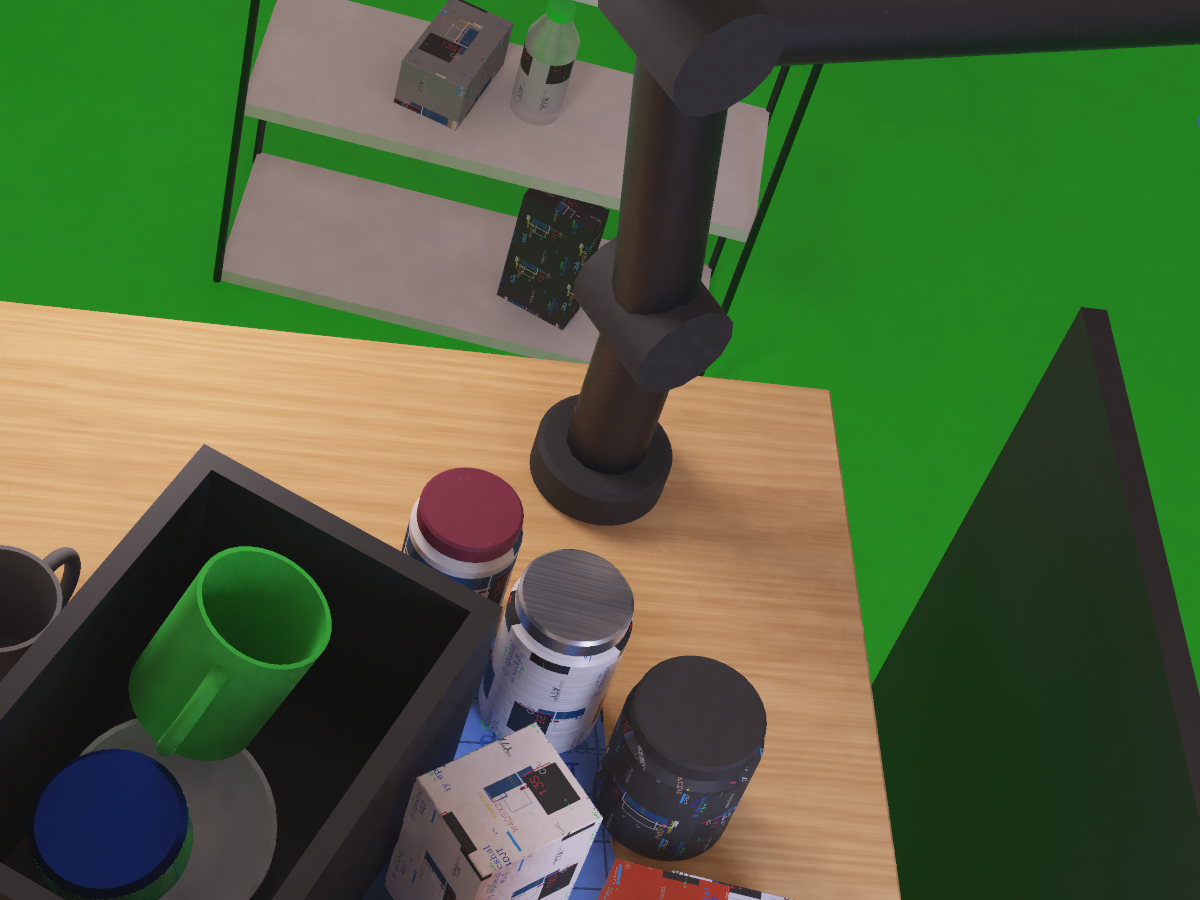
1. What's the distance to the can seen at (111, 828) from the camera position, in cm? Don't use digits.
one hundred twenty-seven centimetres
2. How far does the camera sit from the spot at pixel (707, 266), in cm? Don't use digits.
two hundred ninety-one centimetres
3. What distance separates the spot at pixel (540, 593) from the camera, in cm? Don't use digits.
one hundred forty-three centimetres
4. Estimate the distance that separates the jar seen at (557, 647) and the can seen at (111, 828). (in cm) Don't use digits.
twenty-nine centimetres
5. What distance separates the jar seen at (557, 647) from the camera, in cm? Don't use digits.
one hundred forty-two centimetres
